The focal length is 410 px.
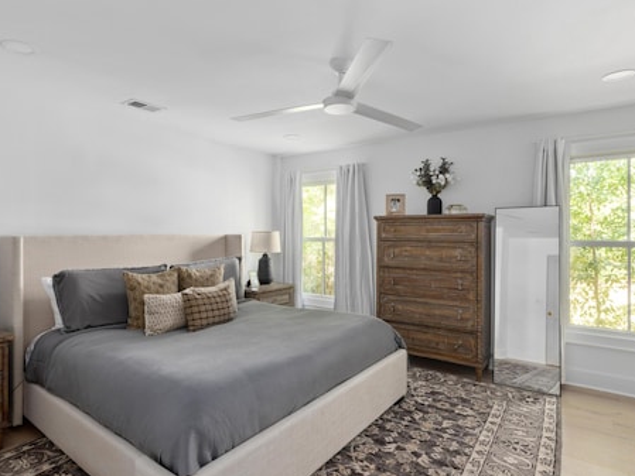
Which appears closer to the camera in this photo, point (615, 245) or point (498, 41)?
point (498, 41)

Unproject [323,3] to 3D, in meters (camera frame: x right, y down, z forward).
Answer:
(0.02, -1.15, 2.02)

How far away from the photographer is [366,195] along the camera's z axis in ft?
17.0

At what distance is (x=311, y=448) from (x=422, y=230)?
254cm

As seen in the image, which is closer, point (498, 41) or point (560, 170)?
point (498, 41)

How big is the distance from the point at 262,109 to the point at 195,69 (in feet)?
3.13

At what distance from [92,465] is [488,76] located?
11.5 ft

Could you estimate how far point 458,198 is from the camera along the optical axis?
14.9 feet

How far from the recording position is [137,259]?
12.5 ft

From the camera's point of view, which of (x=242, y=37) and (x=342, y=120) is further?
(x=342, y=120)

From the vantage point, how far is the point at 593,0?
81.1 inches

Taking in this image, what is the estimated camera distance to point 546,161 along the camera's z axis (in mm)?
3995

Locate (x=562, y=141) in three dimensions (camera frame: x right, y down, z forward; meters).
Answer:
(2.26, -0.89, 3.94)

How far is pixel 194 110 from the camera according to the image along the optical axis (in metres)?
3.73

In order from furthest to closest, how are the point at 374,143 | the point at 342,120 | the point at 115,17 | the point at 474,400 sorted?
1. the point at 374,143
2. the point at 342,120
3. the point at 474,400
4. the point at 115,17

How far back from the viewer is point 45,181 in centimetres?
326

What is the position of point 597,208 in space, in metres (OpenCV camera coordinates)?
(2.59, -0.28, 3.96)

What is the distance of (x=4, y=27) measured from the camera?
2176mm

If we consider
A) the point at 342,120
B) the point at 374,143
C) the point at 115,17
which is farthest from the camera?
the point at 374,143

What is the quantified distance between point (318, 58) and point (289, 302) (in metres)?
3.17

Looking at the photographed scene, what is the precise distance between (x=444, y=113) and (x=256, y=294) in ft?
8.96

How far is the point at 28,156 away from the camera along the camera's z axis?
3151mm

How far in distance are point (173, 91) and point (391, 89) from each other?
1.73m
